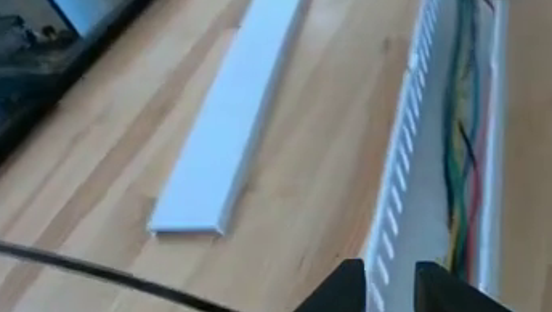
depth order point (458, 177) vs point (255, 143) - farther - Point (255, 143)
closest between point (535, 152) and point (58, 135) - Point (535, 152)
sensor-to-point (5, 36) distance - 3.11 m
